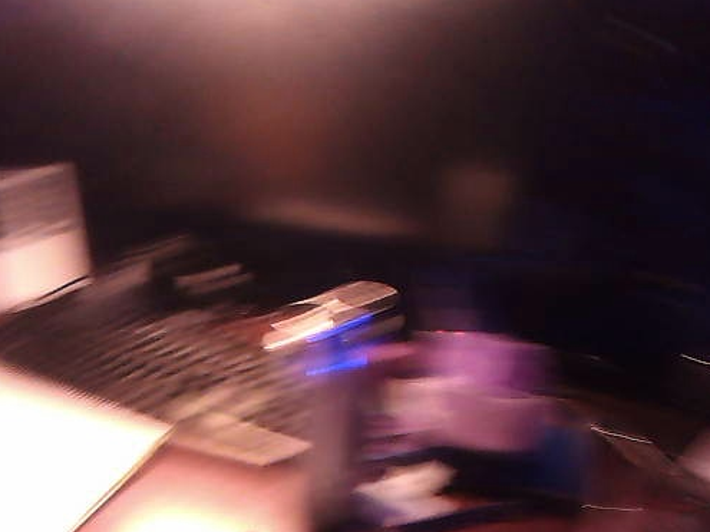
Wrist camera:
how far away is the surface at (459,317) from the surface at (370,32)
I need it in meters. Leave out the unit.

0.371

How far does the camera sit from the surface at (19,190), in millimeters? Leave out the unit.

840

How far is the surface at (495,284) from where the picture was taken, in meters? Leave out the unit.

0.847

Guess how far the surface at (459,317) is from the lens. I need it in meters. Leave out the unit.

0.857

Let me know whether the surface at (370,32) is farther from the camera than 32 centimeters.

yes

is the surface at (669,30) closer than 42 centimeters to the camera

no

